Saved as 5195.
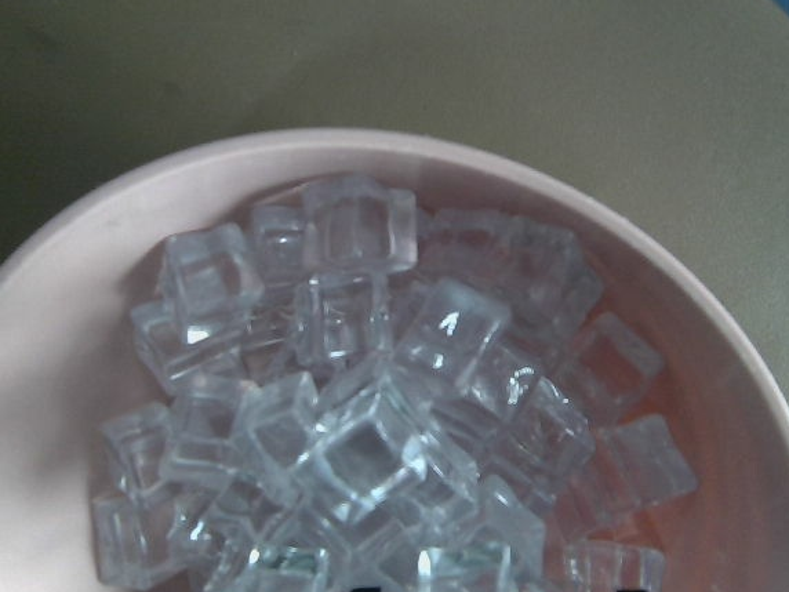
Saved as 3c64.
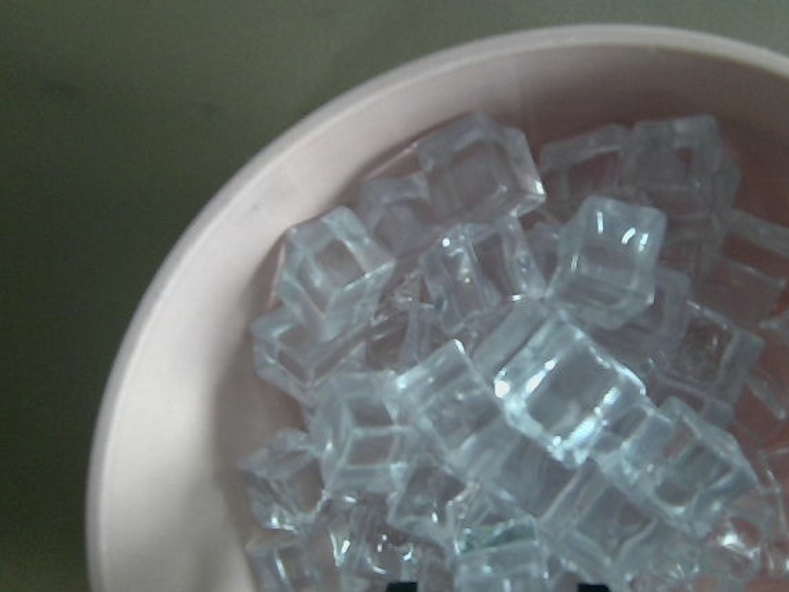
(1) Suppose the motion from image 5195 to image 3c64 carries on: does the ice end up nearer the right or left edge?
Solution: right
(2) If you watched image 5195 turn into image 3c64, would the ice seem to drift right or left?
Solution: right
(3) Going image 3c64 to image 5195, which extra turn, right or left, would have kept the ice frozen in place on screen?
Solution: left
